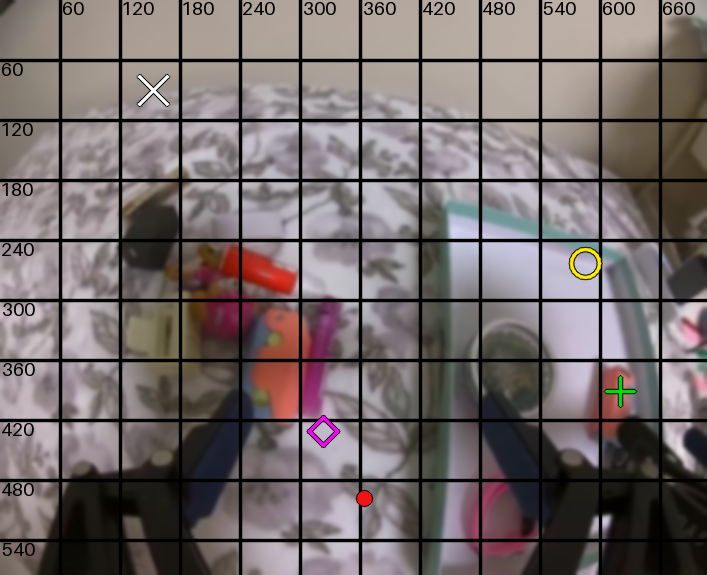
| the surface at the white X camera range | 413 mm |
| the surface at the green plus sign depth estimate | 180 mm |
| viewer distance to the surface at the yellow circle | 275 mm |
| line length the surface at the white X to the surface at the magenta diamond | 632 mm |
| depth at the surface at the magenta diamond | 181 mm |
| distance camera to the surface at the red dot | 160 mm |
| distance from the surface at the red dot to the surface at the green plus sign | 223 mm |
